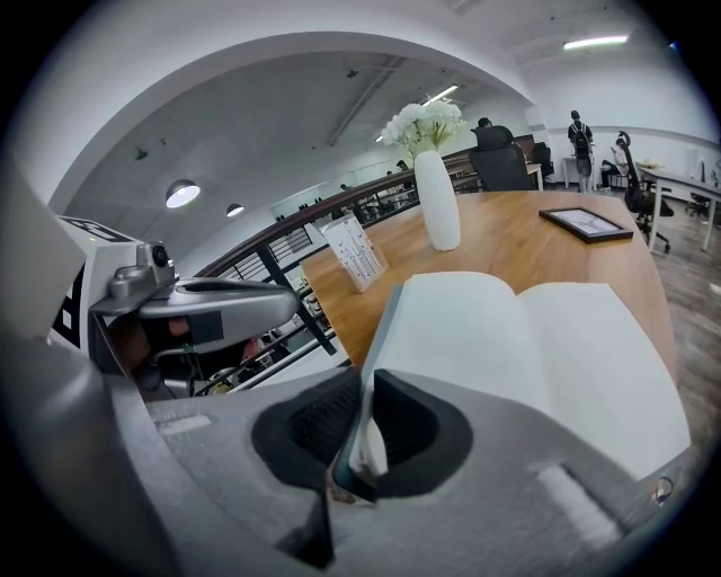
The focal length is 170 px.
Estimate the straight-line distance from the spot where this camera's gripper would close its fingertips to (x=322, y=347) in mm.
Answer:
1336

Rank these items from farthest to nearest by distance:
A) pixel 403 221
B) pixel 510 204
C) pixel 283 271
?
pixel 283 271, pixel 403 221, pixel 510 204

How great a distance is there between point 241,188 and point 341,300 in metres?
5.63

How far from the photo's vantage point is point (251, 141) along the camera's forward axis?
9.334 ft

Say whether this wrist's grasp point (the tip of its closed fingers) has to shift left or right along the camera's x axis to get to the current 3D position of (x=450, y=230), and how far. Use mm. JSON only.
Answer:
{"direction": "right", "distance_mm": 184}

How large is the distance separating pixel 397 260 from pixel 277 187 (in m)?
5.77

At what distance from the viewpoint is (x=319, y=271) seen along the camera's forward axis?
565 mm

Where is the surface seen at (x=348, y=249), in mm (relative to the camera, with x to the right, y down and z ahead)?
(-32, -69, 333)

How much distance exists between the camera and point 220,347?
85mm

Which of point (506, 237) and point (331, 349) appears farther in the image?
point (331, 349)

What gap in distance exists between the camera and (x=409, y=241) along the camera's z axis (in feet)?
1.58

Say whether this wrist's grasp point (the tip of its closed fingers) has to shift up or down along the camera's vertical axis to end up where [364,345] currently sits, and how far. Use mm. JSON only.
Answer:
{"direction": "down", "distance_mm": 28}

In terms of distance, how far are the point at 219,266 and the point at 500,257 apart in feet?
3.49

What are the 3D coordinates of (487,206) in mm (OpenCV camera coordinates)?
(459, -290, 524)

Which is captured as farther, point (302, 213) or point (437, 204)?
point (302, 213)

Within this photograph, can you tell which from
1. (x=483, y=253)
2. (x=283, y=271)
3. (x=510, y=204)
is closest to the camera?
(x=483, y=253)

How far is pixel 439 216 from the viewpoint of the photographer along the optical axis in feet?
1.03

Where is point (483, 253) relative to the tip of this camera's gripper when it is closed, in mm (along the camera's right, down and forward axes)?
(237, -113, 181)

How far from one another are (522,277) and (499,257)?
2.84 inches

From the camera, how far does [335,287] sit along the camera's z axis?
401mm

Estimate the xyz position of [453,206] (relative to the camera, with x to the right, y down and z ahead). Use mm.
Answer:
(178, -155, 301)

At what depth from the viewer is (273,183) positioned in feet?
14.22

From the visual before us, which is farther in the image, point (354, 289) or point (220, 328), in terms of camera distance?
point (354, 289)

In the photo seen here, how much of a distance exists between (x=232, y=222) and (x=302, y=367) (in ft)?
17.62

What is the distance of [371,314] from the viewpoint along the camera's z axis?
265 millimetres

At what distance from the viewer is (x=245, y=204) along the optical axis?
4203 millimetres

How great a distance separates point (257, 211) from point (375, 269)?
583.6cm
